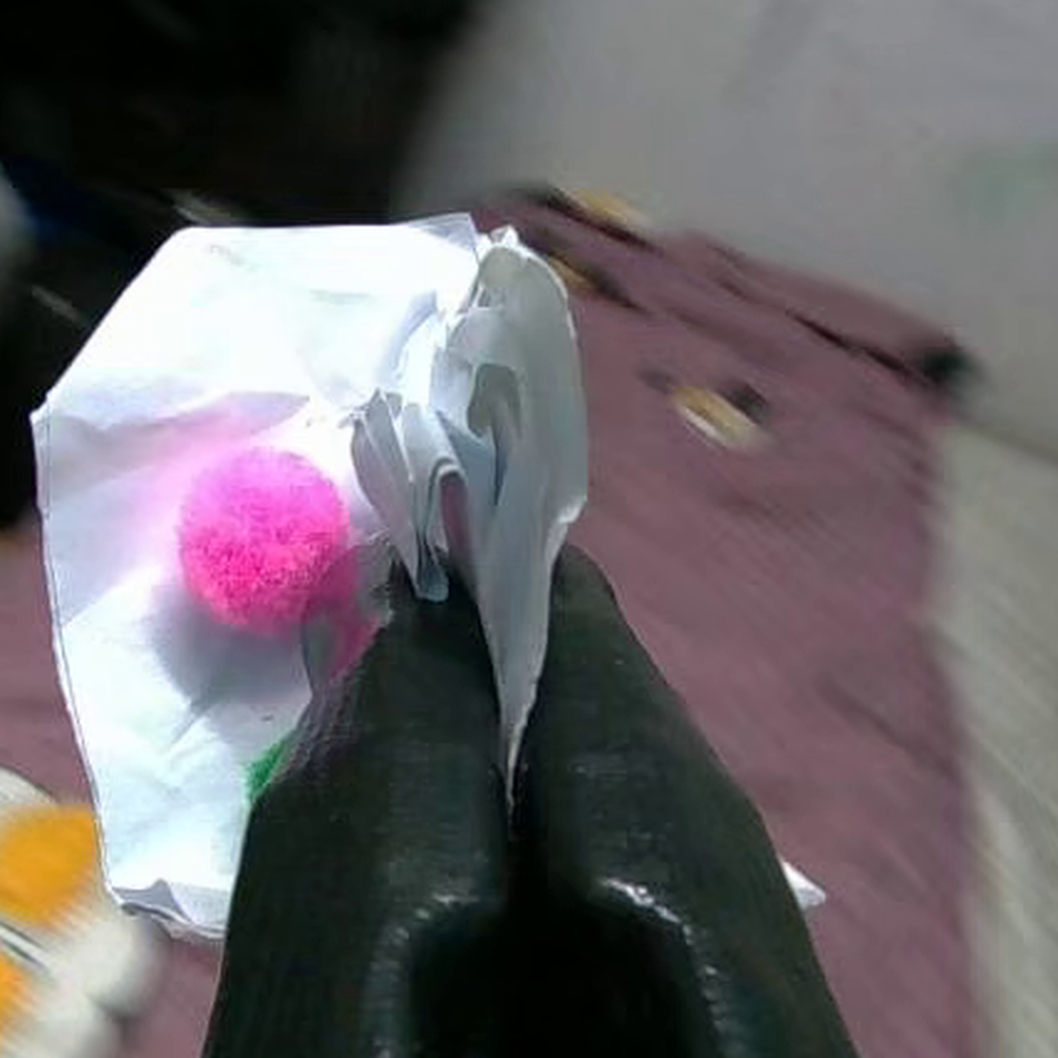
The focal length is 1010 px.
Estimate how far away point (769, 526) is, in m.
0.846
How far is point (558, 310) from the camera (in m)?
0.094
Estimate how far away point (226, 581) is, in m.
0.116
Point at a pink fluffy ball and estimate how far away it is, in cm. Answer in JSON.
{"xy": [266, 521], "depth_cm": 11.5}
